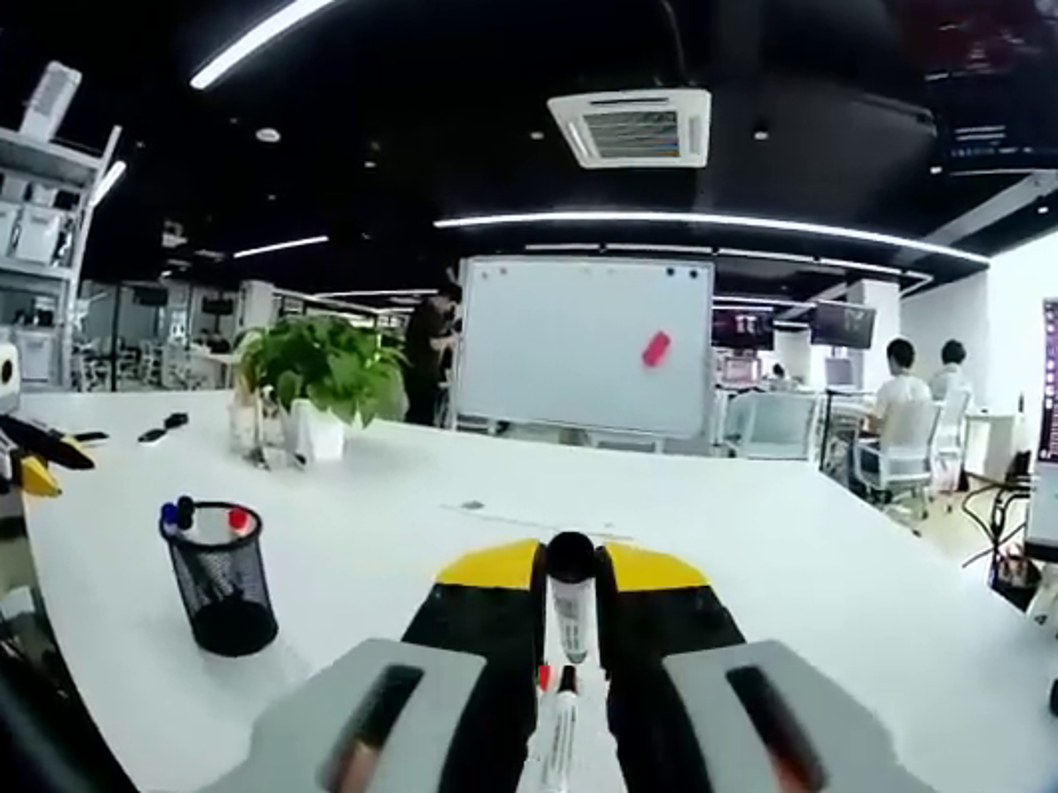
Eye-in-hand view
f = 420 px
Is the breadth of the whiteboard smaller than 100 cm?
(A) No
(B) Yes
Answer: B
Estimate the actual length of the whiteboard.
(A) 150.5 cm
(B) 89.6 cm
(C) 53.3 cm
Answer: B
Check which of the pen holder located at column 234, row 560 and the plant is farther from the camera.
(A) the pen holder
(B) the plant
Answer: B
